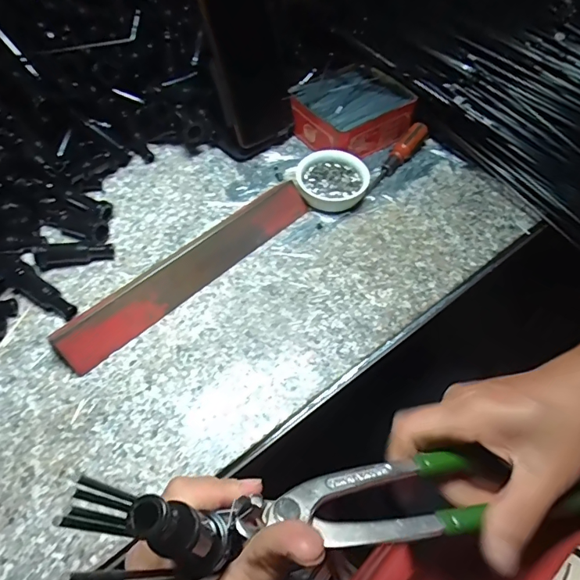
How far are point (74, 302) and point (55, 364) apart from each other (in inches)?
2.33

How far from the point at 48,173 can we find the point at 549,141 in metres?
0.500

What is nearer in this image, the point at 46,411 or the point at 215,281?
the point at 46,411

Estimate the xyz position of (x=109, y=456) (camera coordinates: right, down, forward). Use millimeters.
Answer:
(-127, 117, 317)

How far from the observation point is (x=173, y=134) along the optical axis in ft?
1.666

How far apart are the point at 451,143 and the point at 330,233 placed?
20.1 cm

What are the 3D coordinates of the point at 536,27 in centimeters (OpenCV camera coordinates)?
(26.5, -28.2, 48.4)

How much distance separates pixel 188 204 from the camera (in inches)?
18.35

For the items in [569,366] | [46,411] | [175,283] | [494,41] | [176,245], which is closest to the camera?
[569,366]

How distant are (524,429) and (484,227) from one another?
0.271m

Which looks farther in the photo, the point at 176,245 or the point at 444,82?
the point at 444,82

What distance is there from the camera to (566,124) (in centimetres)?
44.8

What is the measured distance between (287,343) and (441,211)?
22.6cm

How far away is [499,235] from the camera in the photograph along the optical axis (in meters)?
0.451

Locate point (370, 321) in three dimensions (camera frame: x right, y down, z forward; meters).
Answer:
(0.069, 0.027, 0.389)

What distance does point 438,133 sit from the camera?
52.7cm

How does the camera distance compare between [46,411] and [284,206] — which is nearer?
[46,411]

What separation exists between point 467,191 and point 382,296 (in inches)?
7.03

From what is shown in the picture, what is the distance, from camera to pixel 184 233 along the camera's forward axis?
1.453 ft

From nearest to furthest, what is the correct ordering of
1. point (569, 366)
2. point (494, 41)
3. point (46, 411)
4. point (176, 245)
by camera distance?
point (569, 366)
point (46, 411)
point (176, 245)
point (494, 41)

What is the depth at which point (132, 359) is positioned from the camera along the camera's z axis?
14.20 inches

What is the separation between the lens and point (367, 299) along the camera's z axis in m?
0.402

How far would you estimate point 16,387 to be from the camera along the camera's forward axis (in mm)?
344
